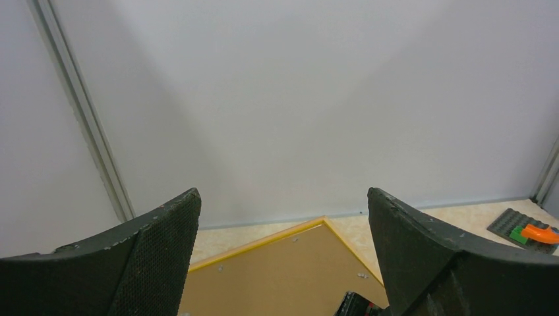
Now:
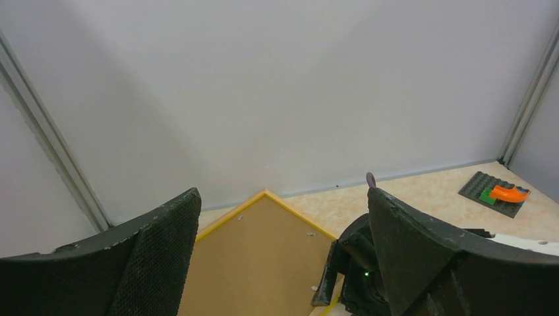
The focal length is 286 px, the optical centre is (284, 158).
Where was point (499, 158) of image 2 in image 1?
[531, 197]
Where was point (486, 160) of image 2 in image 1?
[518, 197]
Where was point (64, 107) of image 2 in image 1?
[115, 121]
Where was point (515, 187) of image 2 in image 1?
[549, 227]
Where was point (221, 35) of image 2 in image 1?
[262, 63]
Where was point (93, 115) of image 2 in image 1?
[139, 130]
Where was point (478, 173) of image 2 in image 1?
[509, 210]
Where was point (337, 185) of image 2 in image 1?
[361, 212]
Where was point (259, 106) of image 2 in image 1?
[291, 130]
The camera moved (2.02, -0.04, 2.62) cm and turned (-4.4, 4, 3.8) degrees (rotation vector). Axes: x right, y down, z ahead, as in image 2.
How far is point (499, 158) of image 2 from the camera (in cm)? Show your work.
Same point in image 1: (531, 197)
Lens distortion: small
Without the rotation = (531, 197) rotated by (4.4, -4, -3.8) degrees = (498, 159)
Parallax in x = 498 - 499 = -1 px, too small to triangulate
Depth by eye ≈ 90.1 cm
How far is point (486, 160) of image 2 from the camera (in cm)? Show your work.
Same point in image 1: (518, 197)
Lens distortion: small
Without the rotation = (518, 197) rotated by (4.4, -4, -3.8) degrees = (487, 159)
Parallax in x = 487 - 486 = 1 px, too small to triangulate
Depth by eye ≈ 89.5 cm
